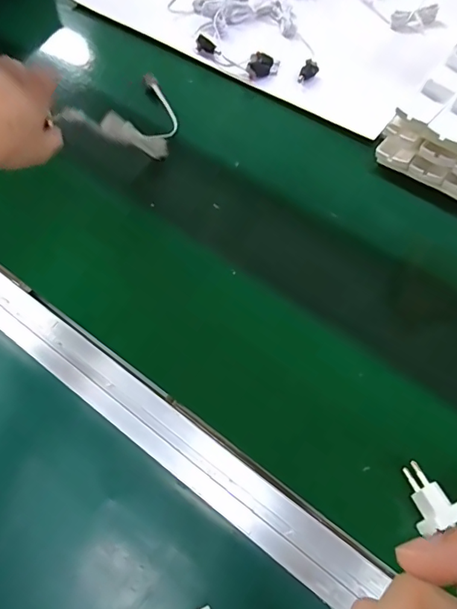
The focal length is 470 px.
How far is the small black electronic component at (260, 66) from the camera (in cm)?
61.2
